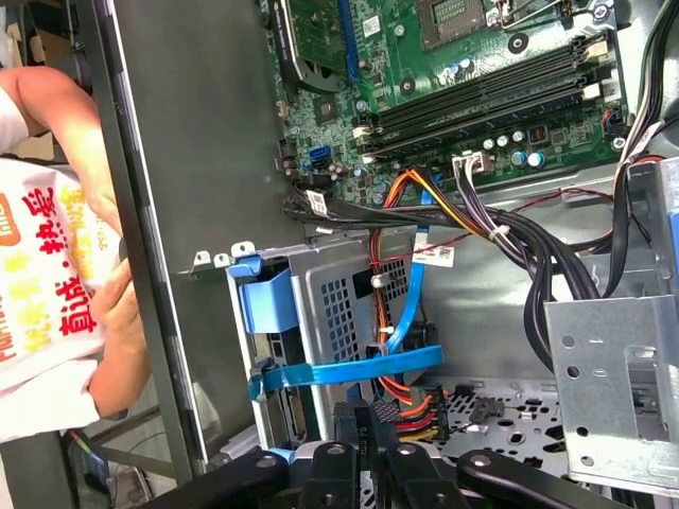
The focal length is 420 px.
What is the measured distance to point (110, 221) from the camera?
1.538 ft

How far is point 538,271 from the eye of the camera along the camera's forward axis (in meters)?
0.197

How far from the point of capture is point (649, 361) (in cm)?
12.1

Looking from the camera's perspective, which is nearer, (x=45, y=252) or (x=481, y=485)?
(x=481, y=485)

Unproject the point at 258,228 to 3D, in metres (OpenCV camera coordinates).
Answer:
(-0.061, -0.024, 0.330)

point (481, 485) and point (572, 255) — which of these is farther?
point (572, 255)

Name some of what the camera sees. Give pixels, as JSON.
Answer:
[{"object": "flat blue cable", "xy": [350, 372]}]

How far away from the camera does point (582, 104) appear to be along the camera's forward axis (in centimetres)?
24.0

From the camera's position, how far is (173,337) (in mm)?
244

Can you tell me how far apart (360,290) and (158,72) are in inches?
7.28

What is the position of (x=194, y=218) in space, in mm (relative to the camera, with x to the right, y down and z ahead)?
(-93, -26, 273)

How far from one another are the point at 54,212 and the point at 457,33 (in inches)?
26.11

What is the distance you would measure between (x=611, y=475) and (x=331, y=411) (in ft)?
0.420

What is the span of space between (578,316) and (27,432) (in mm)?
800

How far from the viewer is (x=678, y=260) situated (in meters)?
0.106

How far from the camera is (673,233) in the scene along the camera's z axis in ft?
0.352

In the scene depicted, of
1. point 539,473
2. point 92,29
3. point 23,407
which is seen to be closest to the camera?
point 539,473

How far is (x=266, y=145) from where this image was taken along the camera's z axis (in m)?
0.350
